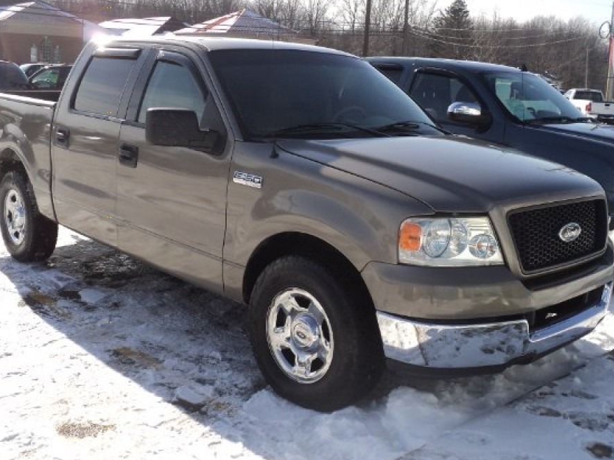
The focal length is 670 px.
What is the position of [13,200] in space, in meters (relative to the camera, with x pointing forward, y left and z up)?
(5.95, 2.57, 0.26)

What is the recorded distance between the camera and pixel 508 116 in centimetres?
632

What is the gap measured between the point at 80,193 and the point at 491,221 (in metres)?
3.10

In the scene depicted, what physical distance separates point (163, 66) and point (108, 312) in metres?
1.75

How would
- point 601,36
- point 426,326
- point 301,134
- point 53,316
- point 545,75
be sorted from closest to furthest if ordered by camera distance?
point 426,326 < point 301,134 < point 53,316 < point 545,75 < point 601,36

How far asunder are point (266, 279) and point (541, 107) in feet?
14.6

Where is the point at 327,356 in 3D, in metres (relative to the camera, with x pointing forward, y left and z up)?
(3.27, -0.10, -0.62)

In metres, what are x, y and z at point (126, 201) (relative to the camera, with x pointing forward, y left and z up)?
(4.39, 1.17, 0.18)

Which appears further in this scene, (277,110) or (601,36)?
(601,36)

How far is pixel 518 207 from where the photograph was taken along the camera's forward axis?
121 inches

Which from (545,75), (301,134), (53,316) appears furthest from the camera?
(545,75)

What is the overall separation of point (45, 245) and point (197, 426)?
314cm

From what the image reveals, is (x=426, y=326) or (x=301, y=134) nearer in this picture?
(x=426, y=326)

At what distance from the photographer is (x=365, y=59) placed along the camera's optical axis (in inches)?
258

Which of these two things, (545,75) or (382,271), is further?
(545,75)

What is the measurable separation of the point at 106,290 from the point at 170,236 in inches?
55.7

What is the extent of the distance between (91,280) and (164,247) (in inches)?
62.6

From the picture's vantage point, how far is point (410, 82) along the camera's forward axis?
6.98m

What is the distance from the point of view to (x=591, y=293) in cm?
355

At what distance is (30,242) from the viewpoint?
18.5 ft

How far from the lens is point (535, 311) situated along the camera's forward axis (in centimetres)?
310

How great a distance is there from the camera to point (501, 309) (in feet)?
9.70

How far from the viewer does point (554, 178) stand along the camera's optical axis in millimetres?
3421
